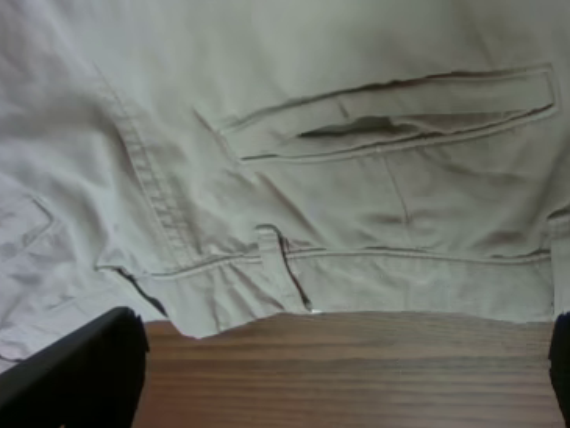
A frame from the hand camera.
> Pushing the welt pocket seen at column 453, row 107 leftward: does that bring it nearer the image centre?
yes
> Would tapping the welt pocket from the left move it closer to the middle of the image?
no
